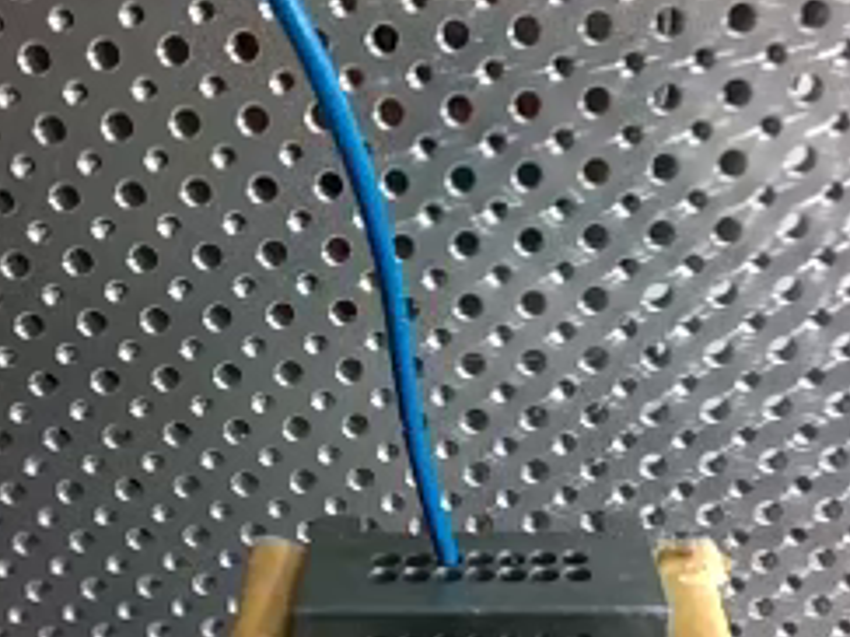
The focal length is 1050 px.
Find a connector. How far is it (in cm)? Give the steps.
Location: (477, 614)
Endpoints: (285, 603), (662, 603)
Size in pixels = 662 − 285 = 377 px
Real size ≈ 3.6 cm
Depth = focal length × real size ÷ size in pixels = 1050 × 3.6 ÷ 377 = 10.0 cm
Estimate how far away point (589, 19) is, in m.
0.291
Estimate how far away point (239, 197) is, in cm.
31.5
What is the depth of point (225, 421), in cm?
34.9
